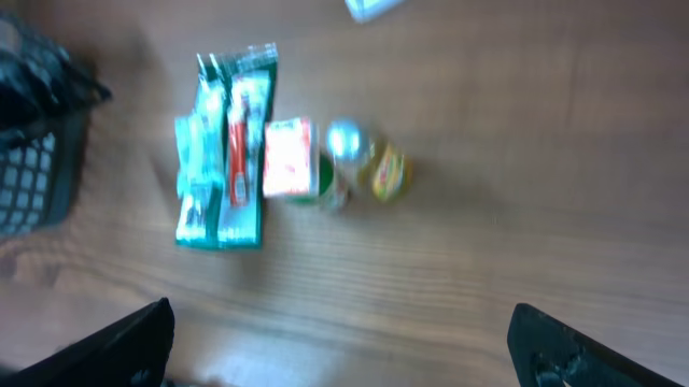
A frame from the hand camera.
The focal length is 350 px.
A rangefinder aimed at the bottle at (377, 166) accidentally measured the green packet at (219, 226) instead. Is the resulting reading for the bottle at (377, 166) too high or too low?
too high
On a mirror-reversed display of this view, which side of the green packet at (219, 226) would the bottle at (377, 166) show up on, left or right?
left
Suppose the photo is turned upside down. Does the bottle at (377, 166) end up nearer the top than the green packet at (219, 226)?
no
To widen the gap between the green packet at (219, 226) and the bottle at (377, 166) by nudging only the bottle at (377, 166), which side of the bottle at (377, 166) do you touch, right or left, in the camera's view?
left
